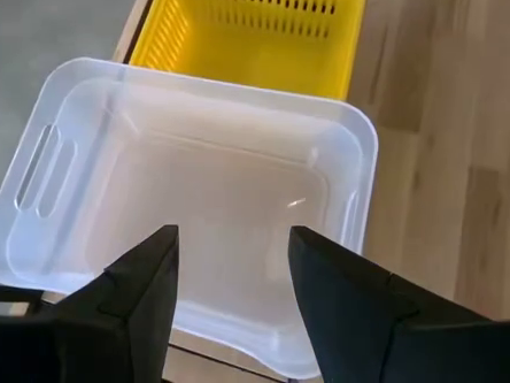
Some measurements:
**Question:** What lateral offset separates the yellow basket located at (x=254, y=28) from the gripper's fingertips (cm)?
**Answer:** 3.2 cm right.

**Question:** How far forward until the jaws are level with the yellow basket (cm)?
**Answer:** 27.0 cm.

